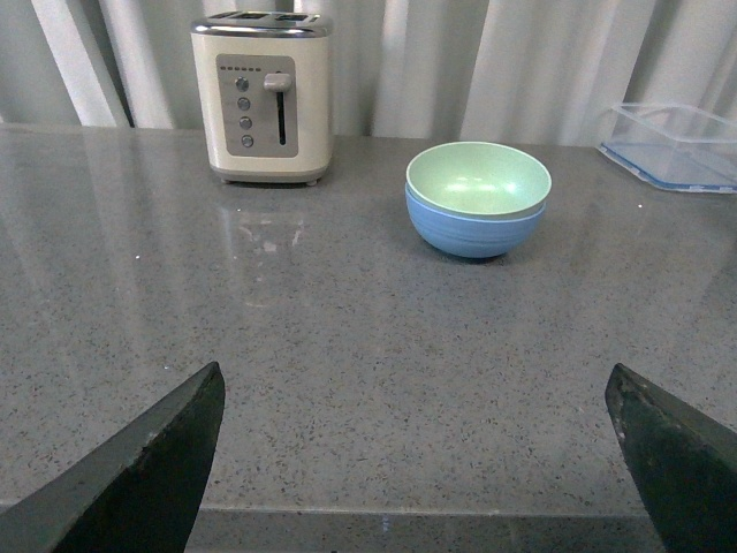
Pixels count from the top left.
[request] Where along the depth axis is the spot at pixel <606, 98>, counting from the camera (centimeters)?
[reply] 74.0cm
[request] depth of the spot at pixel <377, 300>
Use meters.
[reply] 0.381m
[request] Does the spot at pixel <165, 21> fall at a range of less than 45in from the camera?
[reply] yes
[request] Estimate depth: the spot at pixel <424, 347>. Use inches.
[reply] 13.1in
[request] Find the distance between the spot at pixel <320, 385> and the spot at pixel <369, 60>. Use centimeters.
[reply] 61.0cm
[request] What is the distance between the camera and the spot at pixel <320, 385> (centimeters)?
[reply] 29.8cm
